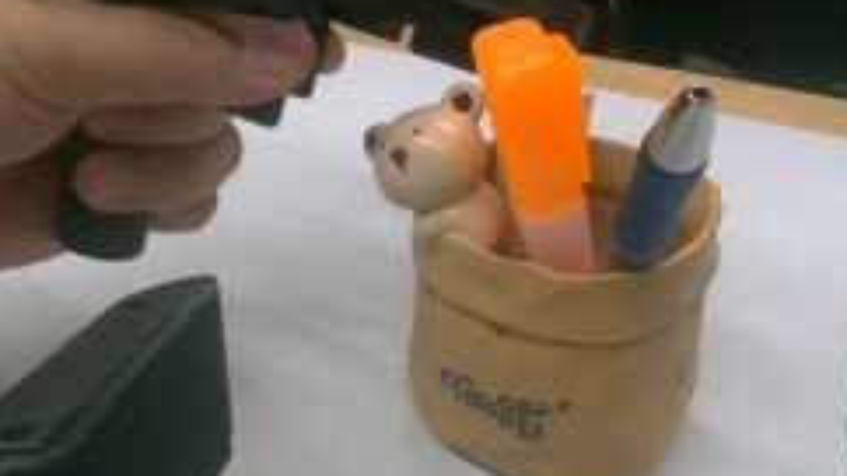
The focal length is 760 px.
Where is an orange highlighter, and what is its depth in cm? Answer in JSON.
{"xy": [530, 71], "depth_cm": 15.3}
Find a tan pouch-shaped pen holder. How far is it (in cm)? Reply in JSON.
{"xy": [554, 358], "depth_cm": 18.0}
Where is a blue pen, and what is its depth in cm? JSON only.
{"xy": [673, 152], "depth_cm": 11.9}
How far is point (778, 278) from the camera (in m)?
0.287
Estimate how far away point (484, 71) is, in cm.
15.5
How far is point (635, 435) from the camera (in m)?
0.193
